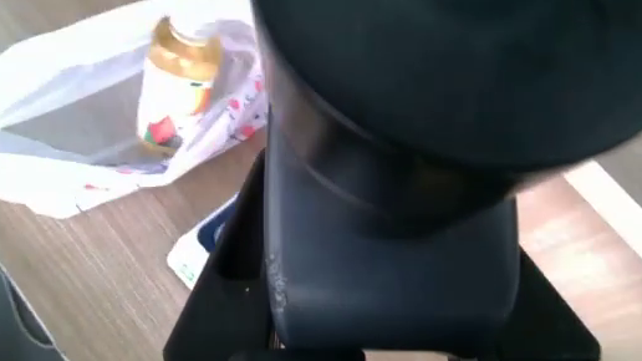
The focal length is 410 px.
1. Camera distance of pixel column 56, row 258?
35.8 cm from the camera.
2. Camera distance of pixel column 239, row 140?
48.9 cm from the camera.
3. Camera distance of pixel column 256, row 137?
52.2 cm from the camera.
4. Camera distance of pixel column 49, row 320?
33.4 cm from the camera.
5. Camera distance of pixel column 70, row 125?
42.1 cm from the camera.
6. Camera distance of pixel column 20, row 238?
35.1 cm from the camera.
